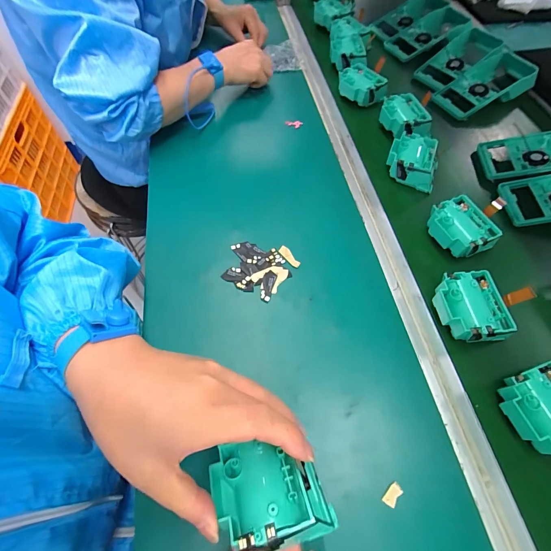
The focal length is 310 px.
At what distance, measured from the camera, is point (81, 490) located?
0.734 ft

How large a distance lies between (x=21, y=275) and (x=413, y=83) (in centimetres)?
76.3

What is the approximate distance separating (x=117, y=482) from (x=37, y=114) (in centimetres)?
147.9

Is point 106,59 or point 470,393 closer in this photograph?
point 470,393

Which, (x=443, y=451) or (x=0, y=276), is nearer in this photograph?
(x=0, y=276)

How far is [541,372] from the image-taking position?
1.004ft

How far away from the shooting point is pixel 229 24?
63.3 cm

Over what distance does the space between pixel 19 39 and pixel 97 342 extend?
1.758 ft

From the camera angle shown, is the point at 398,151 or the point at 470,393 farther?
the point at 398,151

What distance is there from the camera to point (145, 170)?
600 millimetres

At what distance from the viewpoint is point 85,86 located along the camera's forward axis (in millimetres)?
390

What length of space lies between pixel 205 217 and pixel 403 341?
13.03 inches

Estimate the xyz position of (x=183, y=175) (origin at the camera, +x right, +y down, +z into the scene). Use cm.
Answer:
(-15.7, -17.0, 51.8)

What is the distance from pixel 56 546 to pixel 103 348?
0.132m

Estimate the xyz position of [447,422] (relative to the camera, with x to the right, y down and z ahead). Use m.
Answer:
(0.174, 0.148, 0.308)

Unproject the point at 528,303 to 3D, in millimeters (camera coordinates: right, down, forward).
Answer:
(317, 35, 382)

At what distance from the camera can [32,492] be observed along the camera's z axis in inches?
7.42

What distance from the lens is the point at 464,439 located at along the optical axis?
0.300 metres

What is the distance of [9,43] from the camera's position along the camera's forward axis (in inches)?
42.61

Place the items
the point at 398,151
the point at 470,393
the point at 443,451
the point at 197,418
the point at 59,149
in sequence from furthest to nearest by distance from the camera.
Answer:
the point at 59,149 → the point at 398,151 → the point at 470,393 → the point at 443,451 → the point at 197,418

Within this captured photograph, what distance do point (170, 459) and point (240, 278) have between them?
0.226m

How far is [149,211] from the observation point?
48.1 cm

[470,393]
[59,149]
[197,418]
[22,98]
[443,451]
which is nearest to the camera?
[197,418]
